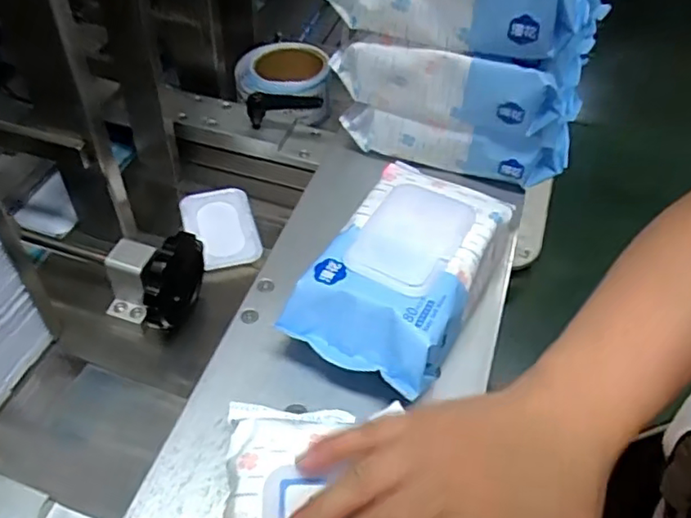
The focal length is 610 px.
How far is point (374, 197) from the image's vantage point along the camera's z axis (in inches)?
17.11

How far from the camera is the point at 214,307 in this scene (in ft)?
1.728

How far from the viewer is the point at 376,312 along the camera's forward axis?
0.373 m

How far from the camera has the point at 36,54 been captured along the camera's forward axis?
16.17 inches

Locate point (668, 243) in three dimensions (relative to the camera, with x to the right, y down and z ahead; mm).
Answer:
(182, -9, 361)

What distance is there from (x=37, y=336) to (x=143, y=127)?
23.6 cm

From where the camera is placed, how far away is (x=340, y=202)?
60.0 centimetres

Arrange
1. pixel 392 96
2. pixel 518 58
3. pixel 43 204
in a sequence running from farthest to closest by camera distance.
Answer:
pixel 43 204 → pixel 392 96 → pixel 518 58

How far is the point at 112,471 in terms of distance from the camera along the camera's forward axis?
15.63 inches

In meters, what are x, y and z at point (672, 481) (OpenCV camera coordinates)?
(0.124, 0.085, 0.243)

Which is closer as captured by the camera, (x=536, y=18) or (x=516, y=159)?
(x=536, y=18)

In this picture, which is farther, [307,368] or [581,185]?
[581,185]

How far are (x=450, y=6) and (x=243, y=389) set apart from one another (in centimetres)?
30.3

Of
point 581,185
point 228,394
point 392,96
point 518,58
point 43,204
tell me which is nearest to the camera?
point 228,394

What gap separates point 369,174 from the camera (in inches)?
22.48

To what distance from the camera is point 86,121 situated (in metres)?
0.438

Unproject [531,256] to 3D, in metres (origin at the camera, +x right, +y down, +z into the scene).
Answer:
(0.492, -0.005, 1.667)

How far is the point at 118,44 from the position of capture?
50.6cm

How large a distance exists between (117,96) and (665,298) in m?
0.482

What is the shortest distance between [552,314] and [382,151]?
4.884ft

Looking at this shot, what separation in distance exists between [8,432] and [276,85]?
0.400m

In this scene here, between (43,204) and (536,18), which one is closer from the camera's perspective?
(536,18)

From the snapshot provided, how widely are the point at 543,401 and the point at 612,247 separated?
6.396 ft
